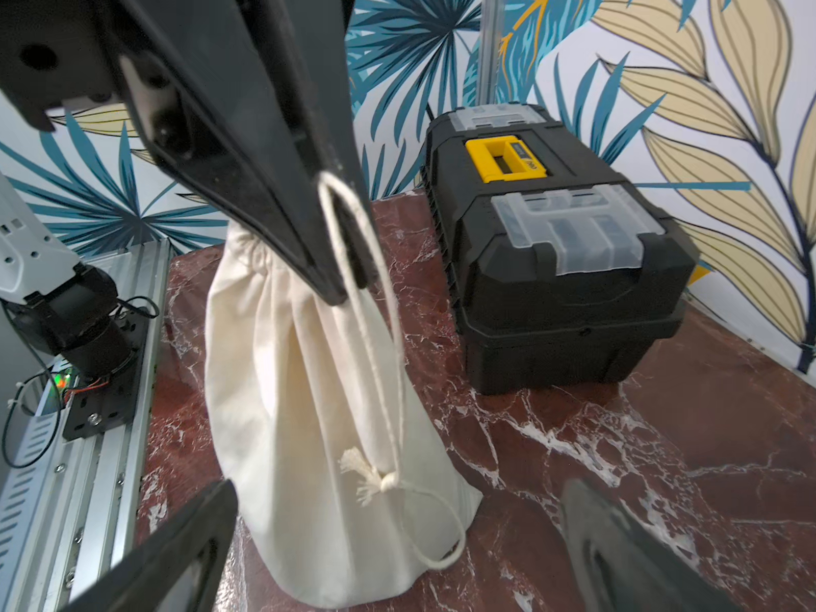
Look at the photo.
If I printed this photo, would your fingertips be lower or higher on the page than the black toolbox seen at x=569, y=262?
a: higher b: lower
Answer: b
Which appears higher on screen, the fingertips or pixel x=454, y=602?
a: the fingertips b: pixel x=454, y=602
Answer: a
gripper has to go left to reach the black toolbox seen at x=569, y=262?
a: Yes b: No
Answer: b
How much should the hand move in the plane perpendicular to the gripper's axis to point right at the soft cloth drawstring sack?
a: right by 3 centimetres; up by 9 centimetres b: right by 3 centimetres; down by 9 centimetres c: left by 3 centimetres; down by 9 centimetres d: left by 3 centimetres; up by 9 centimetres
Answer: c
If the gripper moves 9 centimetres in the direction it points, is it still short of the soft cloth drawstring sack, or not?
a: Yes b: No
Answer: b
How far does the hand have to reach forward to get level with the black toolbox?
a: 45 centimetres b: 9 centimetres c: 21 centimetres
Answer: c
